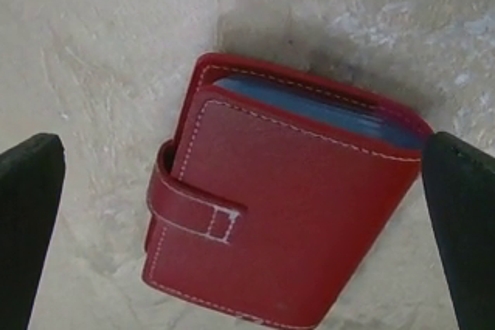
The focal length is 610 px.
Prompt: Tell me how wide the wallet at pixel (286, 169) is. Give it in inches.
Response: Approximately 3.0 in

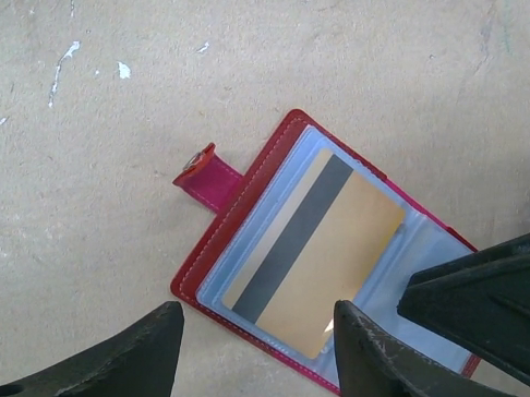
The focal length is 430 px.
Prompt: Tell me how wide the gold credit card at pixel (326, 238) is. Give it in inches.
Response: Approximately 2.1 in

